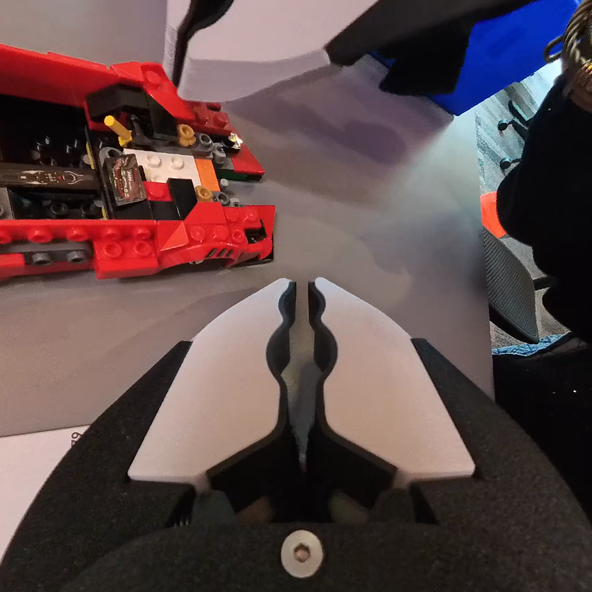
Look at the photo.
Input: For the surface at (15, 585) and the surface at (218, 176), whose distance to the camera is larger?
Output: surface at (218, 176)
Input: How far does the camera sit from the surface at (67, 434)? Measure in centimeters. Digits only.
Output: 10
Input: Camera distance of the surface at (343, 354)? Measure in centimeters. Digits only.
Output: 9
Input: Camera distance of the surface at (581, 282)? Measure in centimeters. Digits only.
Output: 23
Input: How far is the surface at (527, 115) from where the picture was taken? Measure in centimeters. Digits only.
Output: 306
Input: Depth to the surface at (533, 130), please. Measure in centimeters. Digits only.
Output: 20
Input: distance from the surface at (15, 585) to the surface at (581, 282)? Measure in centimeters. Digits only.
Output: 29
